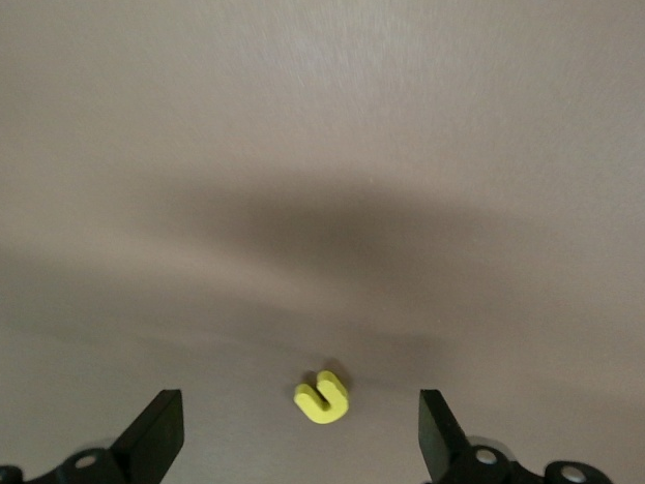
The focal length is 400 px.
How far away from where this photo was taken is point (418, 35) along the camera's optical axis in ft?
0.53

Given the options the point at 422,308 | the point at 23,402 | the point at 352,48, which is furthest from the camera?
the point at 23,402

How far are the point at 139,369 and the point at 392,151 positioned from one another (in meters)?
0.17

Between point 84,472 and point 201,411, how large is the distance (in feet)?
0.41

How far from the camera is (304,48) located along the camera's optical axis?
0.17 meters

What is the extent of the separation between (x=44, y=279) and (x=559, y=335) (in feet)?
0.85

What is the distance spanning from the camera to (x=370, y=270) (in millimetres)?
192

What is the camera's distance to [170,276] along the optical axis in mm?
196

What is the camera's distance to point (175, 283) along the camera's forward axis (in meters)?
0.20

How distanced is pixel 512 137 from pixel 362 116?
0.07 metres

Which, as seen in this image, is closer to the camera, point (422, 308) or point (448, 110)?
point (448, 110)

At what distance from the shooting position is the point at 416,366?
207mm

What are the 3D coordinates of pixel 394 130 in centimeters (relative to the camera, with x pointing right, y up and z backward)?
(3.1, 4.8, -17.3)

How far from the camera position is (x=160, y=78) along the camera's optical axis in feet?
0.56

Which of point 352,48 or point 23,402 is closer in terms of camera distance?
point 352,48

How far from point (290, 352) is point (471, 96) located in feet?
0.48

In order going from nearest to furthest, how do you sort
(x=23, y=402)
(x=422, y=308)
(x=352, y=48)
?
(x=352, y=48) < (x=422, y=308) < (x=23, y=402)

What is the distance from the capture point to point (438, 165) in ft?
0.58

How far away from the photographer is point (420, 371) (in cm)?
20.8

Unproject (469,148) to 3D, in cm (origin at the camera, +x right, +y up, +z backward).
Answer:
(6.4, 4.1, -17.4)

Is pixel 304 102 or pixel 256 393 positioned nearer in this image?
pixel 304 102

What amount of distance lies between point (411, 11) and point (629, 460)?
262 millimetres

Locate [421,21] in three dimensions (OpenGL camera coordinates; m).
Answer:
(0.040, 0.089, -0.160)
